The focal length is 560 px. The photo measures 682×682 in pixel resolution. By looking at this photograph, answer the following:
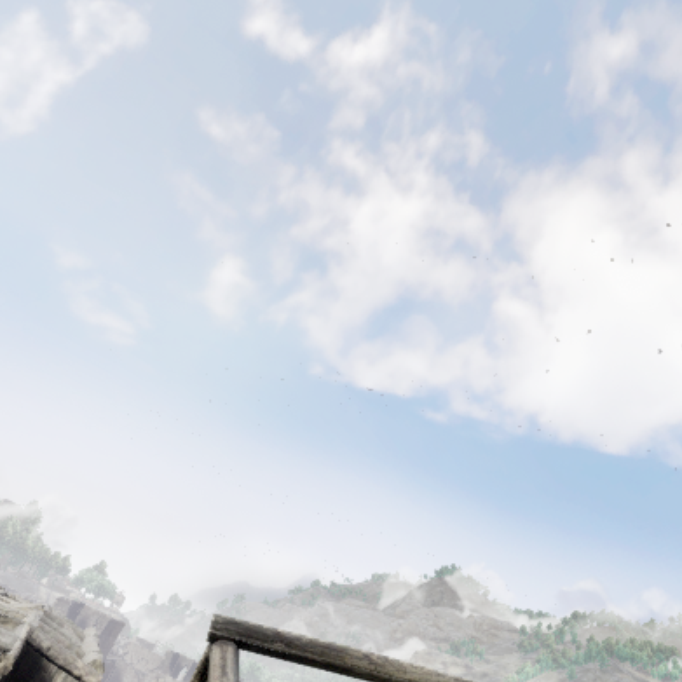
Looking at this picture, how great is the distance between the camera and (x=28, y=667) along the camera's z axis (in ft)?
52.5

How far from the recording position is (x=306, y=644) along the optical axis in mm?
10078

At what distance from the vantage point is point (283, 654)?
9.95 meters

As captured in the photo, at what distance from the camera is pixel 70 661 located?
53.5 ft

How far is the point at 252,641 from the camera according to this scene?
988cm

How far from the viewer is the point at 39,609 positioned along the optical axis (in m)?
21.0

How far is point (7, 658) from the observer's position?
45.7ft
